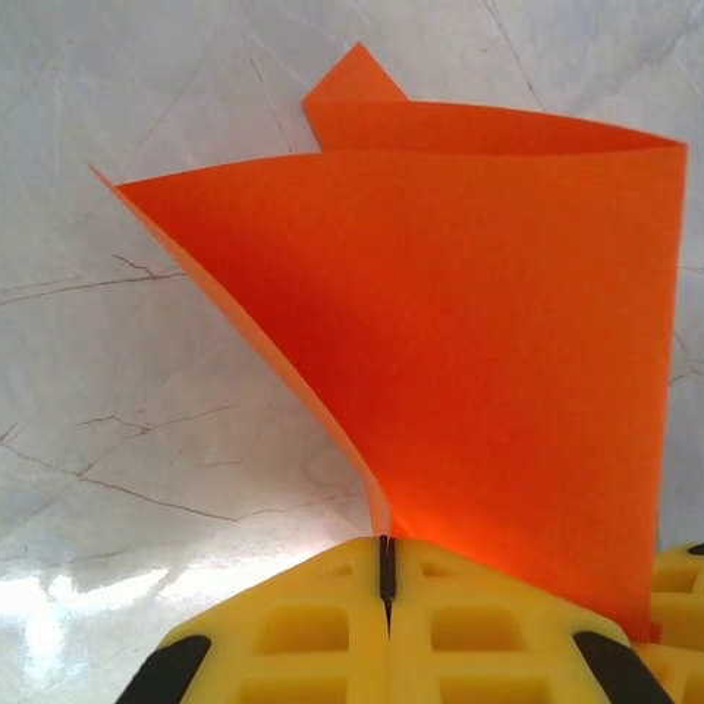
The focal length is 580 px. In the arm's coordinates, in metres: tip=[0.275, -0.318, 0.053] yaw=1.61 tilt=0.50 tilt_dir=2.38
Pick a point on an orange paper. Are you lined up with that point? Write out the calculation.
Orange paper: at (481, 338)
Where the gripper would land: (330, 501)
Error right in the image ≈ 0.021 m
Error up in the image ≈ 0.036 m
Image right, in the arm's axes = (cos(yaw), sin(yaw)) = (cos(1.61), sin(1.61)) = (-0.039, 0.999)
Image up, in the arm's axes = (-sin(yaw), cos(yaw)) = (-0.999, -0.039)
Move = error right × image right + error up × image up = 0.021 × (-0.039, 0.999) + 0.036 × (-0.999, -0.039) = (-0.037, 0.020) m
Target = tip + move = (0.275, -0.318) + (-0.037, 0.020) = (0.238, -0.298) m
Length of the move = √((-0.037)² + 0.020²) = 0.042 m
Lined up (within 0.02 m)? 0.042 ≥ 0.02, so no
